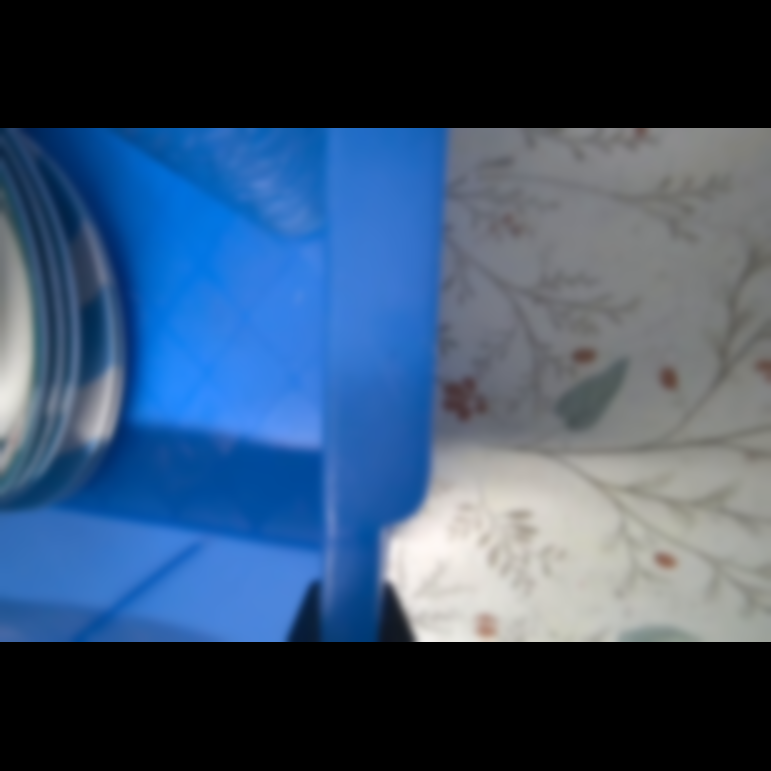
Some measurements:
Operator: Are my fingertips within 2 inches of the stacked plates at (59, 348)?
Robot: No.
